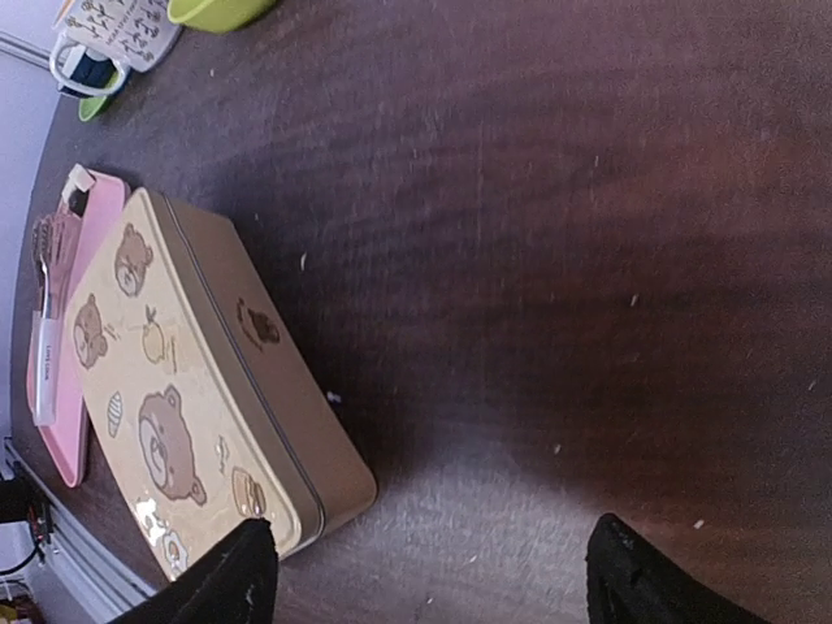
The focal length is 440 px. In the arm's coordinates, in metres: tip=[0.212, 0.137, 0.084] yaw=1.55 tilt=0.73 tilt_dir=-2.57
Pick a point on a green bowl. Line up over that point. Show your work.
Green bowl: pixel (215, 16)
Spot straight below the gripper: (514, 483)
Gap right in the picture ≈ -0.170 m
Gap up in the picture ≈ 0.283 m
Picture right, in the arm's axes = (cos(yaw), sin(yaw)) = (cos(1.55), sin(1.55)) = (0.021, 1.000)
Picture up, in the arm's axes = (-sin(yaw), cos(yaw)) = (-1.000, 0.021)
Move = gap right · picture right + gap up · picture up = -0.170 · (0.021, 1.000) + 0.283 · (-1.000, 0.021) = (-0.287, -0.164) m
New position = tip + move = (0.212, 0.137) + (-0.287, -0.164) = (-0.075, -0.027) m
Length of the move = √((-0.287)² + (-0.164)²) = 0.331 m
Already lined up (within 0.02 m)? 0.331 ≥ 0.02, so no
